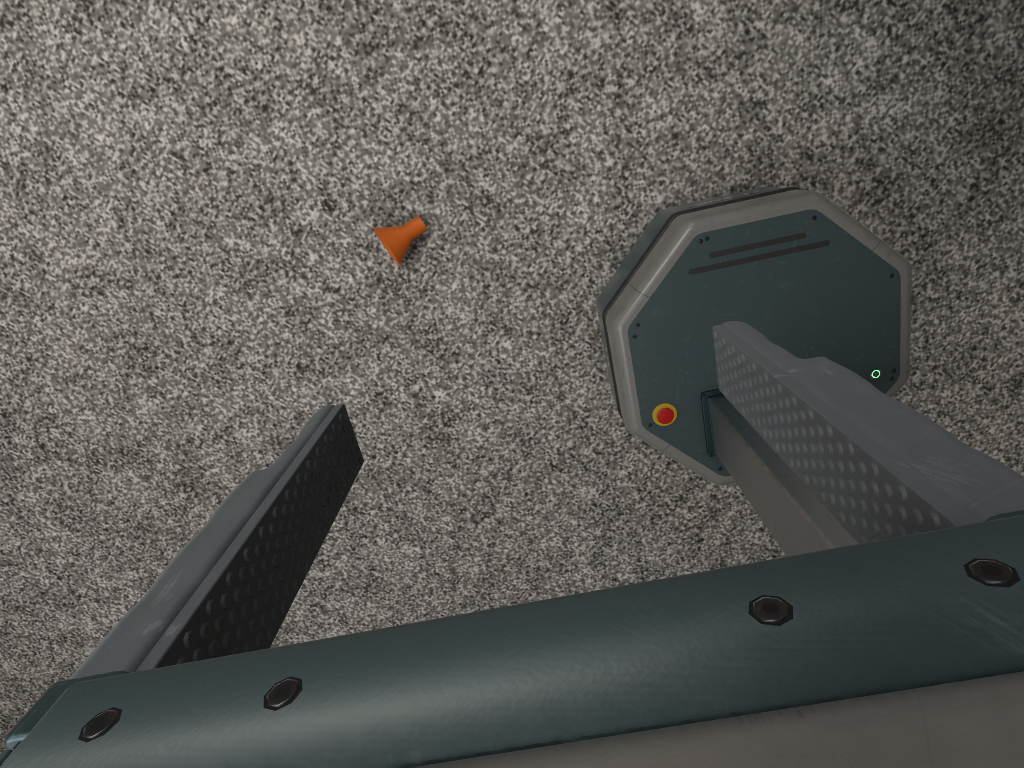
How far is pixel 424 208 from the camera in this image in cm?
127.8

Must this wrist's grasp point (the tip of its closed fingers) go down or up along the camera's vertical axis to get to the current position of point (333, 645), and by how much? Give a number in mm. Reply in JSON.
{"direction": "down", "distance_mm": 30}

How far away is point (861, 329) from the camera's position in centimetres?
109.8

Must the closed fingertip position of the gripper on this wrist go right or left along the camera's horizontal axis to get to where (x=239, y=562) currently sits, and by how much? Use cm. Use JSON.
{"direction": "left", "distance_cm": 6.6}

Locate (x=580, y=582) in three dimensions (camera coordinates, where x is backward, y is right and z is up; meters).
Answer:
(-1.617, 0.187, -0.542)

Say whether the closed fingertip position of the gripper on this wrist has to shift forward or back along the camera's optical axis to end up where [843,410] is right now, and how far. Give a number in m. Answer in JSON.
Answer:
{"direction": "back", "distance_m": 0.082}

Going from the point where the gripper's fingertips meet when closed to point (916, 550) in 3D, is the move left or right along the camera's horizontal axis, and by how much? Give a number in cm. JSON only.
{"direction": "right", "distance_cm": 4.2}

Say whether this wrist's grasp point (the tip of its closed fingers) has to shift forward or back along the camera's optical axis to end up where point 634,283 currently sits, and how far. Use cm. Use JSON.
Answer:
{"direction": "forward", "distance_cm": 90.6}

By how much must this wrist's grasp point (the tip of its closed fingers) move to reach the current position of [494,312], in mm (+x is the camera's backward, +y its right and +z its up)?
(-1149, -47, 168)

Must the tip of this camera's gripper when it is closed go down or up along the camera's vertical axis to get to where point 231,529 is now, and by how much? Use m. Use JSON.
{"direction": "down", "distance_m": 0.029}

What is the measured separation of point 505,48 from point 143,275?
932mm

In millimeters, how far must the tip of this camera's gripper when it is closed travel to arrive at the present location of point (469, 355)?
1192

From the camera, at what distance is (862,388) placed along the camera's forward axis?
134 mm

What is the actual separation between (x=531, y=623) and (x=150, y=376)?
5.246ft

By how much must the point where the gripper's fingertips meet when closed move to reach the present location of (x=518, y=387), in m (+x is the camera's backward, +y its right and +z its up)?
(-1.212, 0.009, -0.004)

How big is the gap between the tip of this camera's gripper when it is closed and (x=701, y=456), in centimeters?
106.1

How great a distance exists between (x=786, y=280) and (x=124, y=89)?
1.352 metres

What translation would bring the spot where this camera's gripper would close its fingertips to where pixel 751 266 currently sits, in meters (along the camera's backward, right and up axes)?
(-0.852, 0.422, 0.215)

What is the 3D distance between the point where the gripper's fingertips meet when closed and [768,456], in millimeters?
799

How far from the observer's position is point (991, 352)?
4.539 ft
